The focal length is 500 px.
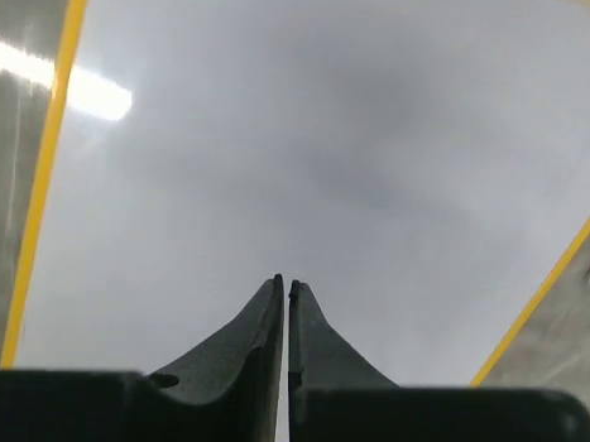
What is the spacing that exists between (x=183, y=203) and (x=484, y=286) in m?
0.18

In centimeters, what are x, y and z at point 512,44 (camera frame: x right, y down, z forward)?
(9.9, -8.0, 22.3)

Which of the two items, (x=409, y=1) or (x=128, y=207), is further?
(x=128, y=207)

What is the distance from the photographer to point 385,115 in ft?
0.76

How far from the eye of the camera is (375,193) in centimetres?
24.9

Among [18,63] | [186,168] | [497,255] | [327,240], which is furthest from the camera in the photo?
[497,255]

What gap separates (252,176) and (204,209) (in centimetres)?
2.8

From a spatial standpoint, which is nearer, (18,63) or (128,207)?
(18,63)

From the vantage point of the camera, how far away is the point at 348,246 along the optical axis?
0.859ft

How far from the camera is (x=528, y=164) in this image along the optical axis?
0.26 m

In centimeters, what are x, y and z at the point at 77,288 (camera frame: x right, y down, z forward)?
(-10.9, 3.4, 25.0)

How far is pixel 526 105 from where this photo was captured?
238 millimetres

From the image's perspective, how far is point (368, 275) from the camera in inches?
10.75

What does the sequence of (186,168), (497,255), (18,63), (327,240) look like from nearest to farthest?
(18,63) < (186,168) < (327,240) < (497,255)

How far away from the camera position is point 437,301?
28.9cm

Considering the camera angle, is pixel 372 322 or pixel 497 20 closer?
pixel 497 20

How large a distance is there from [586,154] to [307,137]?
151 mm

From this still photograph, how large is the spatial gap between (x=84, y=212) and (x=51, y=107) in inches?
1.95

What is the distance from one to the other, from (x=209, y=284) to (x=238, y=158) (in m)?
0.07

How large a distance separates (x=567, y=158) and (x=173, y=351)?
0.24 m

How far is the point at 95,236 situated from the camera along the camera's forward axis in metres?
0.24

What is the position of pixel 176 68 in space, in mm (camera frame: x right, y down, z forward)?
(-49, -63, 207)

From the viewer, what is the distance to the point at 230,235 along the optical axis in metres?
0.25
